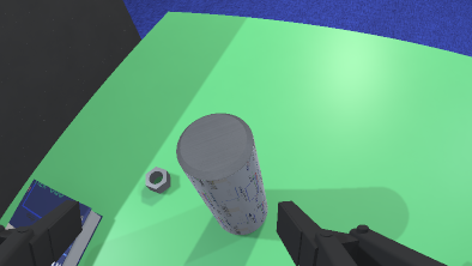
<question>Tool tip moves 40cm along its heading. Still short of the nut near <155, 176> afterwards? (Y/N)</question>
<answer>N</answer>
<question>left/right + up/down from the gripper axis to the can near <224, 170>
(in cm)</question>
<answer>Right: 2.6cm, then up: 1.3cm</answer>
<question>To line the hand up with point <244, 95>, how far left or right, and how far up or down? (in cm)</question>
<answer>Right: 7.3cm, then up: 5.7cm</answer>
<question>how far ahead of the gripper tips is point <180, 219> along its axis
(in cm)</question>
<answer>16.7cm</answer>
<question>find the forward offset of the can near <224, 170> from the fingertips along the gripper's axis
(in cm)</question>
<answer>4.6cm</answer>
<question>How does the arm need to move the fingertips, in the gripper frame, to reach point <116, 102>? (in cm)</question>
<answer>Left: 11.5cm, then up: 4.6cm, then forward: 32.3cm</answer>
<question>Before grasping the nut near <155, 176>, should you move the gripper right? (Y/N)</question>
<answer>N</answer>
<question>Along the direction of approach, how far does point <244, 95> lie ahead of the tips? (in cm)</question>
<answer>26.2cm</answer>
